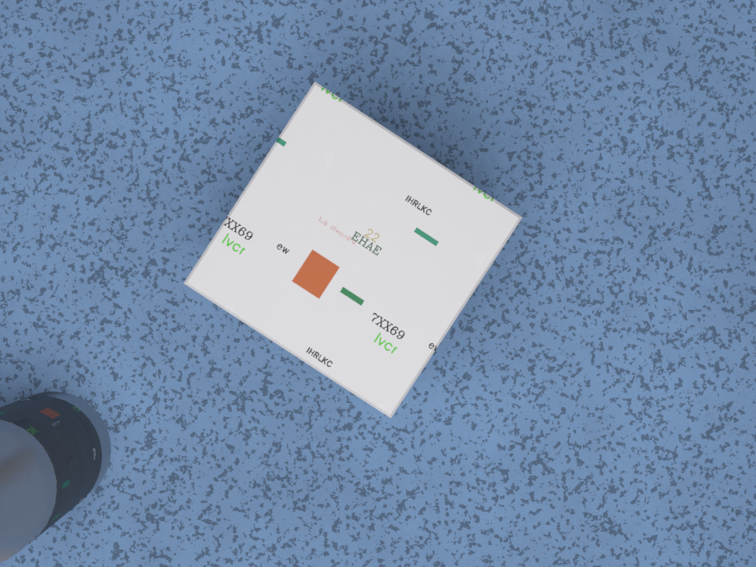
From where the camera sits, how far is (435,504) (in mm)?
446

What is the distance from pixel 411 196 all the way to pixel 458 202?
14 mm

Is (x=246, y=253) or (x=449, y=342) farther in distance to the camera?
(x=449, y=342)

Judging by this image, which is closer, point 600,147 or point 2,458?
point 2,458

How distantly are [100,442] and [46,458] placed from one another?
64 millimetres

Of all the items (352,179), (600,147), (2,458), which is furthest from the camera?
(600,147)

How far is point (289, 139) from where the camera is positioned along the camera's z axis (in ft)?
1.053

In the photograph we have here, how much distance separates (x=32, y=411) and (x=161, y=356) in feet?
0.210

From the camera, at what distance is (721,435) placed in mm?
445

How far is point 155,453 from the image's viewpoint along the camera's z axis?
0.445m

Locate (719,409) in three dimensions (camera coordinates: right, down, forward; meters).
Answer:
(0.138, 0.051, 0.445)

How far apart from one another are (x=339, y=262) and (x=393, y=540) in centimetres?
16.8

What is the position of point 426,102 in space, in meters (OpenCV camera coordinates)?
(0.020, -0.073, 0.443)

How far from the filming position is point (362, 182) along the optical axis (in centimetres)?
32.1

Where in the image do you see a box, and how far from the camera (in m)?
[353, 249], 0.322 m

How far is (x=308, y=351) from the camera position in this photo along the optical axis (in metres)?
0.322

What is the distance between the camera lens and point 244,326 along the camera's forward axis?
44.4cm

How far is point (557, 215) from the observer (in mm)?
444
